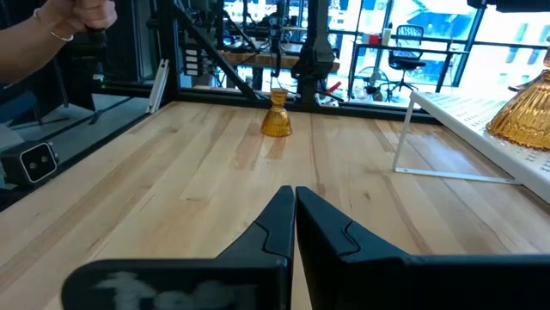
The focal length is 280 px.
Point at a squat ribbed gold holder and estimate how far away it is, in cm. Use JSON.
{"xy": [276, 126], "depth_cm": 58.3}
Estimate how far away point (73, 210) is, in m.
0.337
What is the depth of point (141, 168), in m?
0.435
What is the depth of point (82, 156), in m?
0.456
